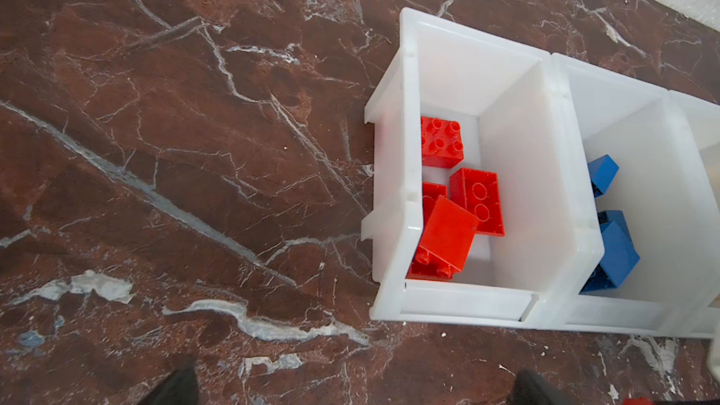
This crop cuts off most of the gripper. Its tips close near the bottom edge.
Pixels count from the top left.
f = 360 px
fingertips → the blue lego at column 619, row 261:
252 mm.
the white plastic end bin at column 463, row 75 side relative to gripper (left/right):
Right.
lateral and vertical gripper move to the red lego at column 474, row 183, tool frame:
Right 95 mm, then down 35 mm.
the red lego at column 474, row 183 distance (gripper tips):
209 mm.
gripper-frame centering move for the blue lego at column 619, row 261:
Right 193 mm, then down 74 mm.
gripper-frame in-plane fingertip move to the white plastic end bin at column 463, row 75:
Right 87 mm, then up 35 mm.
